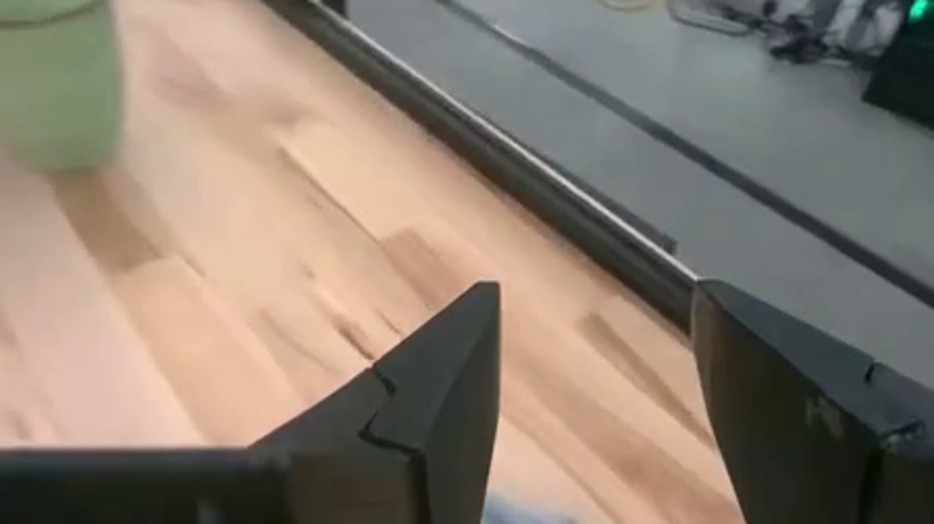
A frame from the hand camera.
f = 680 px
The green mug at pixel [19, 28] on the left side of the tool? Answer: yep
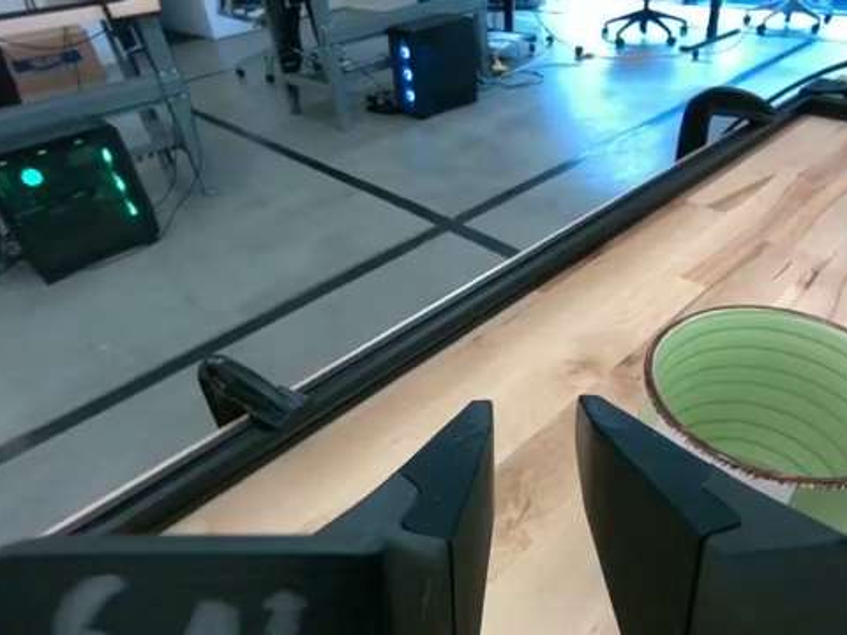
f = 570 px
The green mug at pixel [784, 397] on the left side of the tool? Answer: nope
